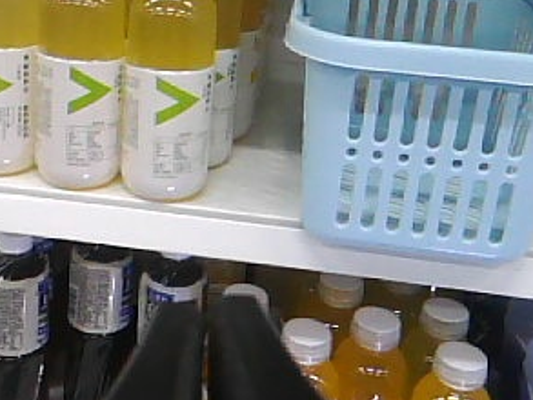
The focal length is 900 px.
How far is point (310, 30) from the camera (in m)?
0.551
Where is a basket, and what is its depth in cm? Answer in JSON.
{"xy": [446, 64], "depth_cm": 53.1}
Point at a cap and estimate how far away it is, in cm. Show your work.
Location: (459, 362)
Edges: (433, 366), (486, 366)
Span in the image = 486 - 433 = 53 px
Physical span: about 3.9 cm
Depth = focal length * physical span / span in the image = 900 * 3.9 / 53 = 66.2 cm
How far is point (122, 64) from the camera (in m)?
0.639
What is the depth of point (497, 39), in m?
0.738
